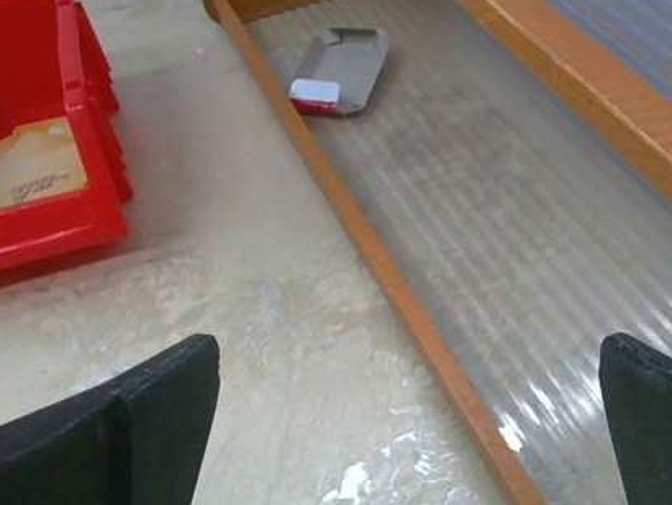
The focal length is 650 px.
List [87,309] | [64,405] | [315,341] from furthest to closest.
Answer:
1. [87,309]
2. [315,341]
3. [64,405]

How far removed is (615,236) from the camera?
0.329 metres

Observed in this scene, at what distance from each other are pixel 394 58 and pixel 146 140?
0.579 feet

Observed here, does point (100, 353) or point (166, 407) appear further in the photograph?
point (100, 353)

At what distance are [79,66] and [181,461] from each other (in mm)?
281

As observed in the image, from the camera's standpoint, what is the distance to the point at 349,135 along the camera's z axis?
1.342ft

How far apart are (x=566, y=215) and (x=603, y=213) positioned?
0.068 feet

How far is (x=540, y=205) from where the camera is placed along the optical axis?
35.1 cm

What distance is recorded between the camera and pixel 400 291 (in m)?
0.292

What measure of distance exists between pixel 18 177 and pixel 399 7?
294mm

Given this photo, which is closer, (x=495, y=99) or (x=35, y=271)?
(x=35, y=271)

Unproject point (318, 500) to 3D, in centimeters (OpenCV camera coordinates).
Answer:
(-0.7, 10.2, 26.2)

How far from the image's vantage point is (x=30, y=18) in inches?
16.58

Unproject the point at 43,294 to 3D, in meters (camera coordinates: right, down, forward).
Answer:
(-0.152, 0.022, 0.355)

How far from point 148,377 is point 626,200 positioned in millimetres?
303

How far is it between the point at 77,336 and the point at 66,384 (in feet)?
0.087

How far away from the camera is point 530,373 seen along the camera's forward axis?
0.937 feet

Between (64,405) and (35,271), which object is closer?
(64,405)

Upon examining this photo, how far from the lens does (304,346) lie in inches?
12.28

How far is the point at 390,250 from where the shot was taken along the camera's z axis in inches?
13.55

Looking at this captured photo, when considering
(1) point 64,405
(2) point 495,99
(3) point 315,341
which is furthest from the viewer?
(2) point 495,99

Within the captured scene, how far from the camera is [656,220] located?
332 mm

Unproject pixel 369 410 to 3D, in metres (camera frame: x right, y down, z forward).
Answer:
(0.015, 0.071, 0.285)
